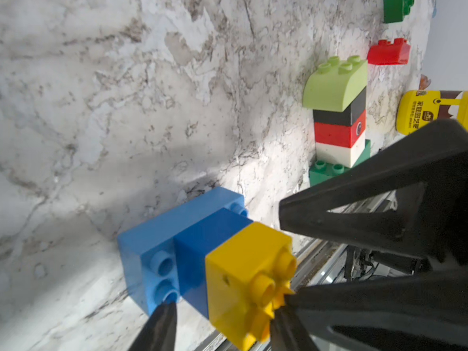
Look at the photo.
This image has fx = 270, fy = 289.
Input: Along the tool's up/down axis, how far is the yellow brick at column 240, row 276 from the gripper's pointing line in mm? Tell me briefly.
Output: Target offset 20 mm up.
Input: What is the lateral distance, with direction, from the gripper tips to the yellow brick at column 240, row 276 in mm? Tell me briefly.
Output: Looks like 6 mm to the right.
